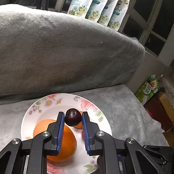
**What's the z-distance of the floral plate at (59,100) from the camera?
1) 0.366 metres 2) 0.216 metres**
2) 0.216 metres

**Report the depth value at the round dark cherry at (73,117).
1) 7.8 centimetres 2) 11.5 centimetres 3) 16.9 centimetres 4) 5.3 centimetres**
2) 11.5 centimetres

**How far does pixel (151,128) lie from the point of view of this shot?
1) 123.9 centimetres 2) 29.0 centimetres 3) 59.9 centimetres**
2) 29.0 centimetres

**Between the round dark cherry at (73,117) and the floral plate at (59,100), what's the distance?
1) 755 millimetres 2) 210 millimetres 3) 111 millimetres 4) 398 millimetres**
3) 111 millimetres

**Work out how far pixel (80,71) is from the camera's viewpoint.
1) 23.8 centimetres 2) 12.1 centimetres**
1) 23.8 centimetres

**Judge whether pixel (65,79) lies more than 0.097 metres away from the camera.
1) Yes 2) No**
1) Yes

